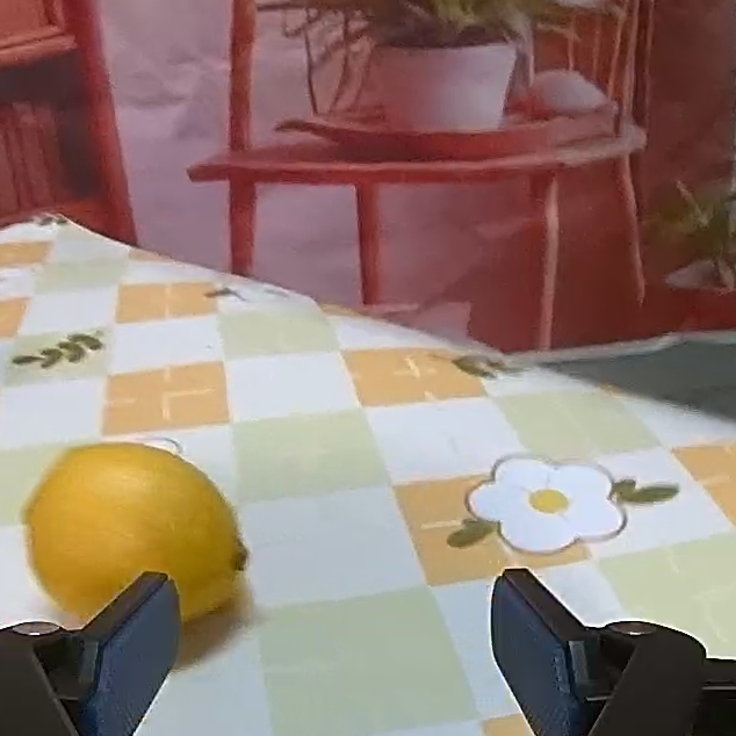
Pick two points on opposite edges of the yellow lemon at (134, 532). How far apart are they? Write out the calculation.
Physical size: about 6.5 cm
Edge pixels: (24, 525), (243, 540)
Apparent size = sqrt((243 - 24)^2 + (540 - 525)^2) = 220 px
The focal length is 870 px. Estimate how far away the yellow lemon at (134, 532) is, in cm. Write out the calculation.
Distance from the camera = focal length * physical size / apparent size = 870 * 6.5 / 220 = 25.7 cm
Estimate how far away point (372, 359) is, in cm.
40.2
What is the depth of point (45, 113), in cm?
76.2
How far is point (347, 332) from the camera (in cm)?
42.7
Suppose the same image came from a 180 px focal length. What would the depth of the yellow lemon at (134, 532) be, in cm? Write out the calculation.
Distance from the camera = focal length * physical size / apparent size = 180 * 6.5 / 220 = 5.3 cm
